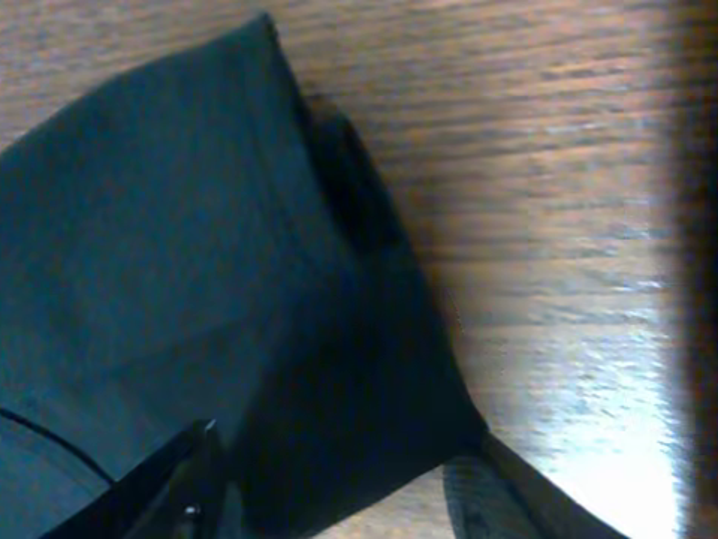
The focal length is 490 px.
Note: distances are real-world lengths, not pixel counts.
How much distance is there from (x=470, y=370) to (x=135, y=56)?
0.325ft

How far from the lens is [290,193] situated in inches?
3.78

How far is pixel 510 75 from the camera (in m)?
0.091

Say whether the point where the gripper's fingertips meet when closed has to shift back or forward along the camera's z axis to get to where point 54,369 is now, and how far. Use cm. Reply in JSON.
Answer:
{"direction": "forward", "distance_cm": 2.1}

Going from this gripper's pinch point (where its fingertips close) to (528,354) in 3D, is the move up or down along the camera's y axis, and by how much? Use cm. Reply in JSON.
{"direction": "up", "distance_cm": 1.8}

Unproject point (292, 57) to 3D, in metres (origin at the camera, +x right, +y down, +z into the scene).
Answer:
(-0.014, -0.043, 0.098)

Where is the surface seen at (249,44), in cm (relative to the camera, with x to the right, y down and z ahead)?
(-2.2, -4.5, 9.5)

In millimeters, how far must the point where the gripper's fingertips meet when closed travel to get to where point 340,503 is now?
18

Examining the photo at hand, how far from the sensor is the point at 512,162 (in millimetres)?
92

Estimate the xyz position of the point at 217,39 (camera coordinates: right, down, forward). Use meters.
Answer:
(-0.029, -0.047, 0.098)

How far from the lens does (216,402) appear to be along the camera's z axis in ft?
0.347

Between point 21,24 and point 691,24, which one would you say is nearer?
point 691,24

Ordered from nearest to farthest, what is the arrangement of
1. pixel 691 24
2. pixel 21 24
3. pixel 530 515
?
pixel 530 515 < pixel 691 24 < pixel 21 24

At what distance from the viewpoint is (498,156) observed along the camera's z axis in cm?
9.3

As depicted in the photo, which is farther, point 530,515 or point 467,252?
point 467,252

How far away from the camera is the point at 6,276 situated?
0.114 meters

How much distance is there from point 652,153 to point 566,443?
0.056 metres

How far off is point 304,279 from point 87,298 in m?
0.054

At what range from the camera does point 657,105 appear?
87 millimetres

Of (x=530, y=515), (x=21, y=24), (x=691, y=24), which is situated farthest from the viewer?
(x=21, y=24)

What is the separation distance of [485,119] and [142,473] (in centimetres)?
8.3

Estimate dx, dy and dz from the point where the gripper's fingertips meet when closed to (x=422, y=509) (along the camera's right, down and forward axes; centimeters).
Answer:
(1.9, 1.6, 0.7)

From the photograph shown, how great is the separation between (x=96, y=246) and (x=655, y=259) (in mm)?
115

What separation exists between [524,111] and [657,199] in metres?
0.028

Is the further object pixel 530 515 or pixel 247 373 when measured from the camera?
pixel 247 373

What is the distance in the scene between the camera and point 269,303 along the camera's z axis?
10.1 cm

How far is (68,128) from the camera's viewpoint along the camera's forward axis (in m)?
0.105
